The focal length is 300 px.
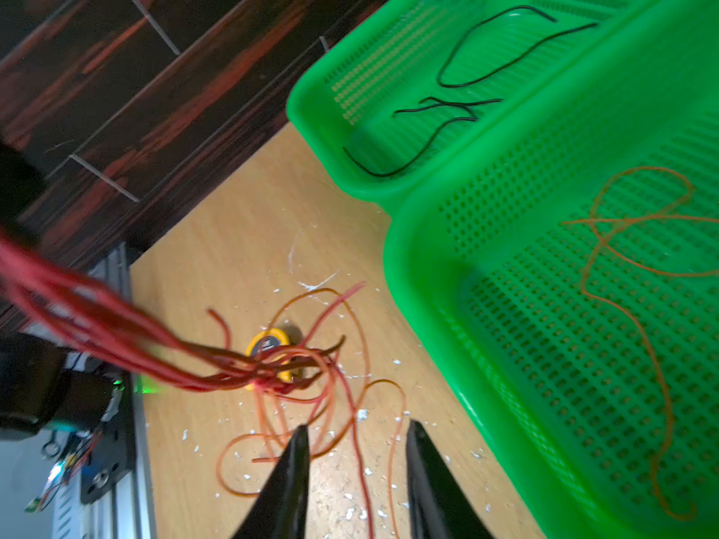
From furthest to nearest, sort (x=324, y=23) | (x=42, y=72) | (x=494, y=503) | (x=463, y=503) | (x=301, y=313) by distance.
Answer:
(x=324, y=23)
(x=42, y=72)
(x=301, y=313)
(x=494, y=503)
(x=463, y=503)

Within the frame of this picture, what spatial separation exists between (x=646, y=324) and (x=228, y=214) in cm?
52.1

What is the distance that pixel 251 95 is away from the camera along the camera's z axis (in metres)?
0.568

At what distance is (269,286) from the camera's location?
386 mm

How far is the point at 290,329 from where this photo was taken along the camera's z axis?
34.4 centimetres

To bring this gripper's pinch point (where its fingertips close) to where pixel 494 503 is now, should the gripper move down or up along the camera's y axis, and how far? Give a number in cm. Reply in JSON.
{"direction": "down", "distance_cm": 10.1}

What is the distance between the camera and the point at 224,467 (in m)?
0.301

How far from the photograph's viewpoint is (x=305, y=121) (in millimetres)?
352

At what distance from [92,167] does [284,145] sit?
326mm

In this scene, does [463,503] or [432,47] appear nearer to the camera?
[463,503]

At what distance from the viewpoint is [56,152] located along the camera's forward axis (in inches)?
18.34

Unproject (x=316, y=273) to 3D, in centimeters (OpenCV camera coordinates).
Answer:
(-5.3, 0.4, 36.6)

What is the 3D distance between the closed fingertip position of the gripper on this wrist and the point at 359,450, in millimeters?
190

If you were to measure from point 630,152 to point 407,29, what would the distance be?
0.986 ft

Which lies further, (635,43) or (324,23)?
(324,23)

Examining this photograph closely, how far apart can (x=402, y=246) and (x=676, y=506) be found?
0.210m

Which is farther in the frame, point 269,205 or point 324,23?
point 324,23

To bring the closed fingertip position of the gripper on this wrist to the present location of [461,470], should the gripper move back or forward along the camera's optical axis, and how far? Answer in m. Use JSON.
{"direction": "forward", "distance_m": 0.131}

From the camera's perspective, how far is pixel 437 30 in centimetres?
41.5

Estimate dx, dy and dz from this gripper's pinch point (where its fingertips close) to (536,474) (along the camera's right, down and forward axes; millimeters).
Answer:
(82, 37, 43)

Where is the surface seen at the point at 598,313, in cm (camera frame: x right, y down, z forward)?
(17.9, 3.1, 23.0)

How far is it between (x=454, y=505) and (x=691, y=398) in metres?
0.225

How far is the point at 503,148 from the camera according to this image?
0.228 meters

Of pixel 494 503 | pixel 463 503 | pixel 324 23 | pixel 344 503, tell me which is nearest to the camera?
pixel 463 503

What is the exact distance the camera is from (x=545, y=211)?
27.7 cm

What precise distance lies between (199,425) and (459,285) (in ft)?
1.033

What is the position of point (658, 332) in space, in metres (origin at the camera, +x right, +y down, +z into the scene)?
(0.206, 0.041, 0.212)
